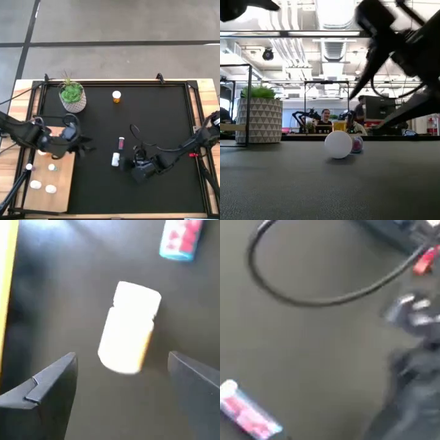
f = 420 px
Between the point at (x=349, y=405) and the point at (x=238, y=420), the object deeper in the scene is the point at (x=349, y=405).
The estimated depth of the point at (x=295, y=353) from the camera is 43.3 cm.
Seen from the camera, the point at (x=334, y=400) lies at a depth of 41.3 cm.
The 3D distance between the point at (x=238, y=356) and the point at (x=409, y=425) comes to 19.5 cm.
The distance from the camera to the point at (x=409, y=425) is 27.9 cm.
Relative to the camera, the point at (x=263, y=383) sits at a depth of 39.7 cm.
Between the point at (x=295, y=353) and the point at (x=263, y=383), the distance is 5.2 cm.
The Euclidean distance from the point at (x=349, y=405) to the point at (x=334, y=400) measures 1.7 cm.
